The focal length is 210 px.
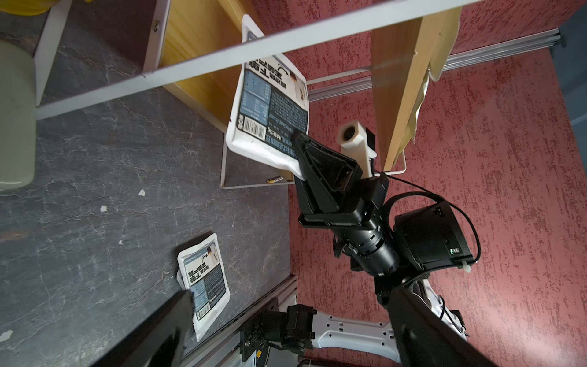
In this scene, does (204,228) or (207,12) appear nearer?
(207,12)

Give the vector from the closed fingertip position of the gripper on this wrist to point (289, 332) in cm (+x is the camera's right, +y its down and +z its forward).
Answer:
(-0.4, 27.1, 37.4)

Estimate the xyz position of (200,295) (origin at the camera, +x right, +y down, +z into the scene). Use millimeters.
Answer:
(-148, 174, 336)

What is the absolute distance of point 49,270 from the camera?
7.66 inches

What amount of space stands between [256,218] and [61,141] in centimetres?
42.0

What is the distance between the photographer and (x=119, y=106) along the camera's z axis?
0.265 meters

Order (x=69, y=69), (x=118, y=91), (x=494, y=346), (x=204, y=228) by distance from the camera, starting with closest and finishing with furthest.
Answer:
(x=118, y=91) < (x=69, y=69) < (x=204, y=228) < (x=494, y=346)

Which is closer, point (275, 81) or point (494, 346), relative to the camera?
point (275, 81)

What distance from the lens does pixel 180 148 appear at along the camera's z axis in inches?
13.81

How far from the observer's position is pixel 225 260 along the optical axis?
1.447 ft

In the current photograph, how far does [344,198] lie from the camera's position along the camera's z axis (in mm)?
206

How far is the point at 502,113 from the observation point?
2.320ft

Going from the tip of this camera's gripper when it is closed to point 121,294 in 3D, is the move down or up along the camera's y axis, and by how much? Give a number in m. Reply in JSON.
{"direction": "down", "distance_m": 0.077}

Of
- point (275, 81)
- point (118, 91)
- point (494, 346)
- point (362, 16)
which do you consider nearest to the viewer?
point (362, 16)

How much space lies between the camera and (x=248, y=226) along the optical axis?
0.540 m

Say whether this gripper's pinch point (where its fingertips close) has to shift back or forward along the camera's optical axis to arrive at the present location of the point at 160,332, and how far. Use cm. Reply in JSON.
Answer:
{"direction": "back", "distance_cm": 2.3}

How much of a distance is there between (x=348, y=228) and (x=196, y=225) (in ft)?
0.925

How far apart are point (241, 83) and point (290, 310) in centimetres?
50.2

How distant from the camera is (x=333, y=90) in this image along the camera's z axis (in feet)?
2.934

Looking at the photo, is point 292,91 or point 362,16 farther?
point 292,91

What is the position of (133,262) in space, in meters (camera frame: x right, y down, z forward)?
(-0.203, 0.097, 0.264)

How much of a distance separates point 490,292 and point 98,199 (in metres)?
0.993

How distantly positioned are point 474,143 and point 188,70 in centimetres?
92.1

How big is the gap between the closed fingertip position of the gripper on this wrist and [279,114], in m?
0.145

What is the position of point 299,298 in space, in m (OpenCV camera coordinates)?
(0.035, 0.440, 0.833)

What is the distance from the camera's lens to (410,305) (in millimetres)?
80

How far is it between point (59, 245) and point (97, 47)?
8.44 inches
